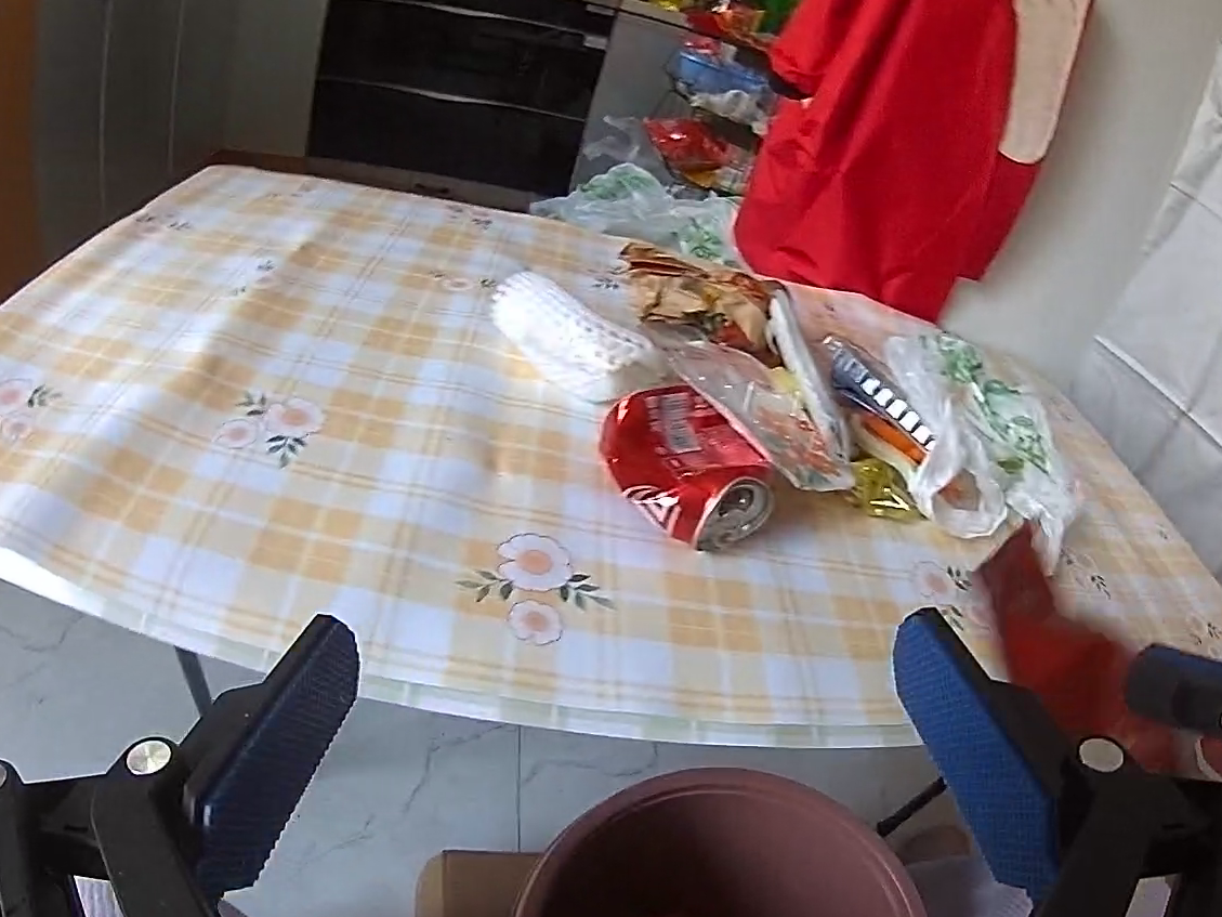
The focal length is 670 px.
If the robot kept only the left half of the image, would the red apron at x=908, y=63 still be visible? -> No.
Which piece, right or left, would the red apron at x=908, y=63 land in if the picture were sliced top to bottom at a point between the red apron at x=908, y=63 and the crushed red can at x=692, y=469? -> Right.
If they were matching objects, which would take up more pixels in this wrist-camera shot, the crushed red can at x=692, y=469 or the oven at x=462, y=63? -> The crushed red can.
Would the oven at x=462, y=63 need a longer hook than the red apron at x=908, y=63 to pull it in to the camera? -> Yes.
